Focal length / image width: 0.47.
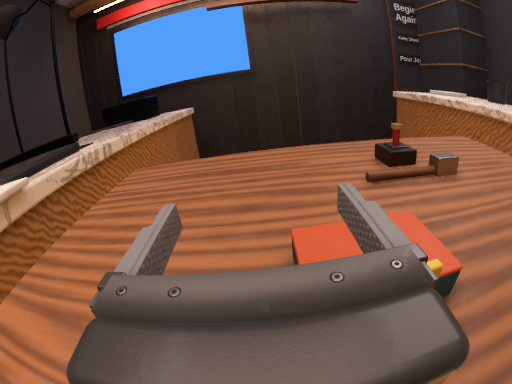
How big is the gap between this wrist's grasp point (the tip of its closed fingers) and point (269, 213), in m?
0.291

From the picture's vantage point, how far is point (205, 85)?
10.483 ft

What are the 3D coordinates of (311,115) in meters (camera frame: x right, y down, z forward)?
(0.819, -1.129, 3.398)

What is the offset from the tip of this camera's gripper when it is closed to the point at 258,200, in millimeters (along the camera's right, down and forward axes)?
(4, 7, 343)

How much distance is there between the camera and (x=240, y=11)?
272.0cm

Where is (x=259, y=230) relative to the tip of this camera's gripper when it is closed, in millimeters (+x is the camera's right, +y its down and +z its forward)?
(5, 54, 240)

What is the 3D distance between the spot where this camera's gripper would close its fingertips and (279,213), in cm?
28.8

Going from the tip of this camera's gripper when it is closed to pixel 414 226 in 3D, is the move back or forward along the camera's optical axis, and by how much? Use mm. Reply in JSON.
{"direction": "forward", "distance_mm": 106}

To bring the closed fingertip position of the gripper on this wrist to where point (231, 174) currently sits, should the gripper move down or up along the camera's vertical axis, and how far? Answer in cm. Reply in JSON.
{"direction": "up", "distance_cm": 5.9}

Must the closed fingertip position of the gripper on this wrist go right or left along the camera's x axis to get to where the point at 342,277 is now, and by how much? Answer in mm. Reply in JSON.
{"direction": "right", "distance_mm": 25}

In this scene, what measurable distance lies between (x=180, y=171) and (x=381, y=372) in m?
0.791

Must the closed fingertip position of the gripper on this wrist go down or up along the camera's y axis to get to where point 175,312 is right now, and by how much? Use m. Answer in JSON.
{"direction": "down", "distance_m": 0.024}

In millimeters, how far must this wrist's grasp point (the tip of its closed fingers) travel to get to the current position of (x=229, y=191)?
411

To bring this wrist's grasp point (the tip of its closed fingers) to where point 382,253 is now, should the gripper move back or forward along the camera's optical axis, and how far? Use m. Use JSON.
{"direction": "back", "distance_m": 0.091}

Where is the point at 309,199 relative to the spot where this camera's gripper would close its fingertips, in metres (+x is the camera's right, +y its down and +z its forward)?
(0.107, 0.005, 0.318)

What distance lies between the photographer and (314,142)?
11.710ft

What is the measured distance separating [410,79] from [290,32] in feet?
6.761

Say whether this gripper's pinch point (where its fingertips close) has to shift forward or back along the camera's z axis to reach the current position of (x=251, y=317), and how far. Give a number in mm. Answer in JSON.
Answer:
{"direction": "back", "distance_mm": 105}

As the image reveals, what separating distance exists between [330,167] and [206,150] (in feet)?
10.385

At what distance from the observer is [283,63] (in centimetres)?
308.2
